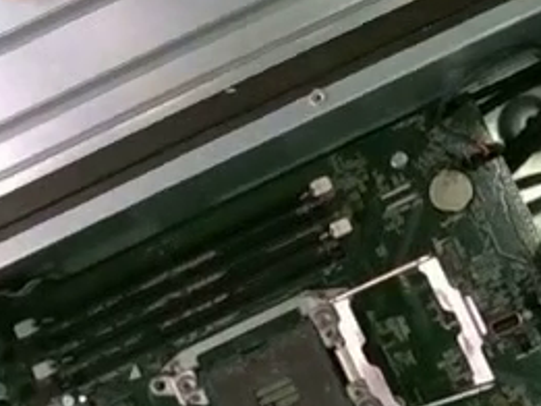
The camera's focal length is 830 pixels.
1. Do you think point (189, 311) or point (411, 54) is closer to the camera?
point (411, 54)
2. Depth reading at point (324, 156)?
38.8 centimeters
3. How far off is point (394, 342) from whoever took this picture?
37.8 centimeters
4. depth of point (345, 191)
38.7 centimeters
5. please estimate depth for point (127, 262)
38.4 centimeters
6. What's the depth to point (340, 394)?
37.2 centimeters
